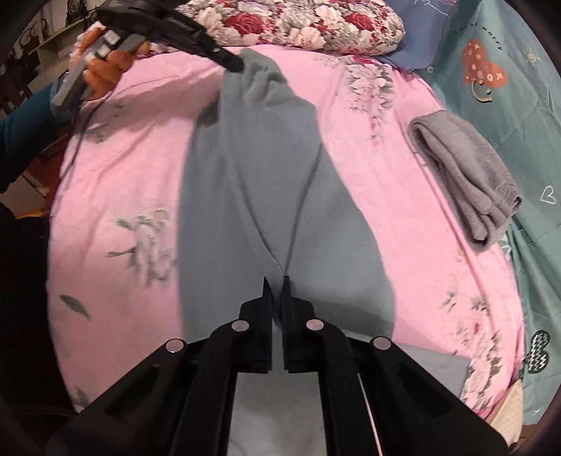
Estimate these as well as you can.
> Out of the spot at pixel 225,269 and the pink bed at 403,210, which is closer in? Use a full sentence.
In the comparison between the spot at pixel 225,269 and the pink bed at 403,210, the closer to the camera is the spot at pixel 225,269.
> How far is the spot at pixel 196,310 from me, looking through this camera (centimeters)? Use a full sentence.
From where the picture was taken, the spot at pixel 196,310 is about 15.6 centimeters away.
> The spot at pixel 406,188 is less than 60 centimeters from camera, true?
yep
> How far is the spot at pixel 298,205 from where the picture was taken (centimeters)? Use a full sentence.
The spot at pixel 298,205 lies at roughly 18.8 centimeters from the camera.
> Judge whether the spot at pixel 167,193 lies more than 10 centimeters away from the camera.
yep
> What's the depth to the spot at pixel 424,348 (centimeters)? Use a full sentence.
The depth of the spot at pixel 424,348 is 19.0 centimeters.
